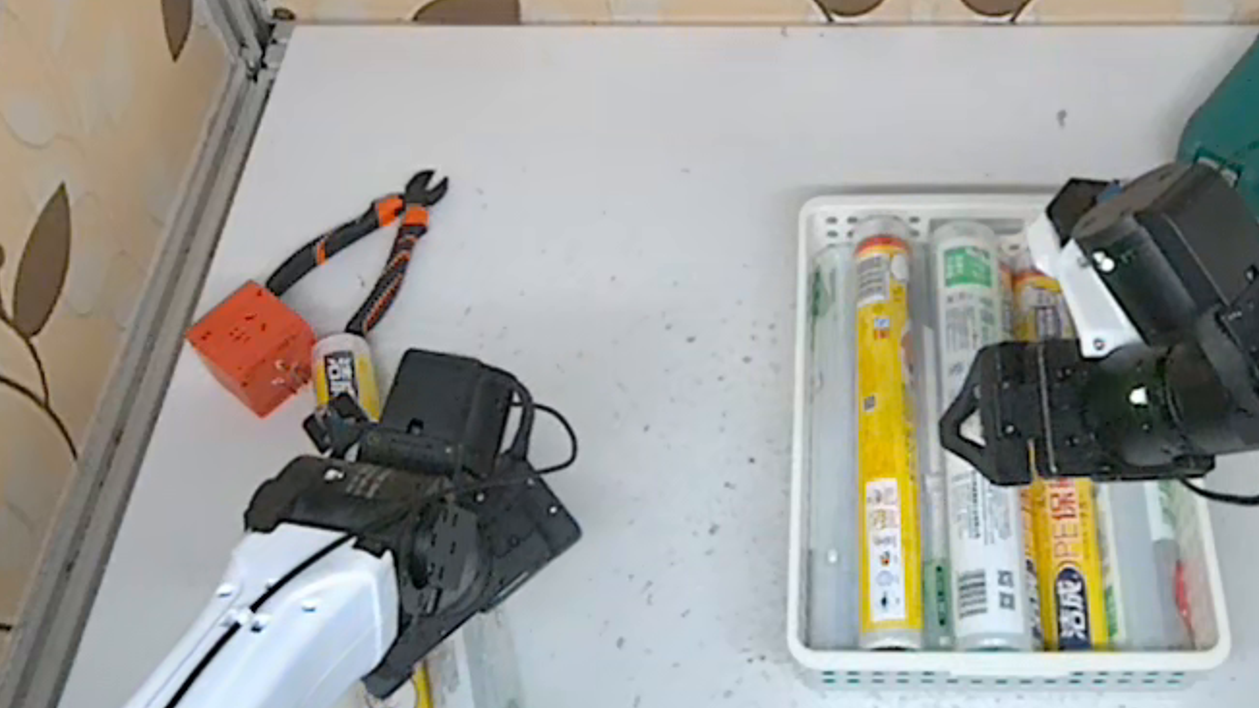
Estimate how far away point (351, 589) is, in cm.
56.7
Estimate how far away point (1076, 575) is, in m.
0.88
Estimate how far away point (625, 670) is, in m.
0.89
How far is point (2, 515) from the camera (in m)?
0.95
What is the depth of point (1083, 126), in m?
1.17
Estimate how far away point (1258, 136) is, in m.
1.09
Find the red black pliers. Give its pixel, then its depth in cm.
(409, 211), 109.5 cm
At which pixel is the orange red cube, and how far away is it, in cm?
(250, 343), 96.9 cm
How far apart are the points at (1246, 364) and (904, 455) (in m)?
0.37
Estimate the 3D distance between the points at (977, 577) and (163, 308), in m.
0.68
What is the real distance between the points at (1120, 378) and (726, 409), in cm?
41.3
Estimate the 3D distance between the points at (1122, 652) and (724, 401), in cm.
31.9
